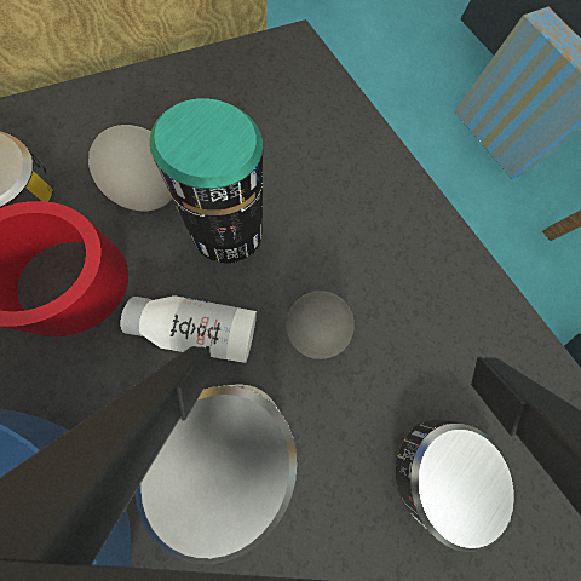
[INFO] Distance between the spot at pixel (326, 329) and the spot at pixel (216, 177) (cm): 12.6
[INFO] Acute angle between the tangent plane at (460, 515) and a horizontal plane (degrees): 0
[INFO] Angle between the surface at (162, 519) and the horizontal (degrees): 0
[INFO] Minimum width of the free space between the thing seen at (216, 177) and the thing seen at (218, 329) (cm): 4.3
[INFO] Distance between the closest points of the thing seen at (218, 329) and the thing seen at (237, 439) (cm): 1.7
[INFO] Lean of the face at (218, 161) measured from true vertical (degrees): 90
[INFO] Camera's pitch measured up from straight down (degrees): 18
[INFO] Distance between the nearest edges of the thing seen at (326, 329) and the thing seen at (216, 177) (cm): 6.5
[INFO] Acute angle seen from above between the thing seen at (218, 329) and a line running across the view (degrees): 10
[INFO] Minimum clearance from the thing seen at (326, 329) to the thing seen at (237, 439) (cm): 4.2
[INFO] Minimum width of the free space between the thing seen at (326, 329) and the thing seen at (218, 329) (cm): 2.6
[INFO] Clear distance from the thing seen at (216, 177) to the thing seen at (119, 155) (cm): 1.8
